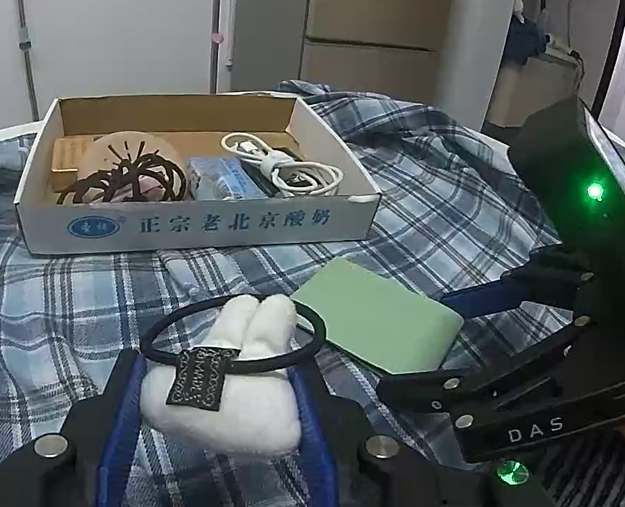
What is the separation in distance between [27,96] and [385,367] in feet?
4.619

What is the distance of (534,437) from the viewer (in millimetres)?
137

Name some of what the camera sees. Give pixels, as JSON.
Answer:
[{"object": "white plush hair tie", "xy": [238, 382]}]

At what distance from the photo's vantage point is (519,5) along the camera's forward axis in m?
1.526

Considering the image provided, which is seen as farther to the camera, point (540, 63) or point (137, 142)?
point (540, 63)

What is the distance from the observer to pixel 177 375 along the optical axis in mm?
106

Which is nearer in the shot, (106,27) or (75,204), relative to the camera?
(75,204)

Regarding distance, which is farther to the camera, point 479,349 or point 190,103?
point 190,103

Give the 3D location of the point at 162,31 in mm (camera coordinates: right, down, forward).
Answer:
(-462, -736, 1271)

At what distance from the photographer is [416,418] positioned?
0.214 meters

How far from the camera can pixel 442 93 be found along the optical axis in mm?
1600

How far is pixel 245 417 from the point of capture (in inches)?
3.93

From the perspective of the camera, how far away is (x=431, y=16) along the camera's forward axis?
120.3cm

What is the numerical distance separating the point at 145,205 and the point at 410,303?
16.9cm

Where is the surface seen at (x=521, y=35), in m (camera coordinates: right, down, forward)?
(0.927, -0.886, 1.567)

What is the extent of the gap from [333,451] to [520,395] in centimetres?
10.5

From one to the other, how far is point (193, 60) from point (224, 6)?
22.1cm

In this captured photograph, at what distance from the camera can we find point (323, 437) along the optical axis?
0.285 ft
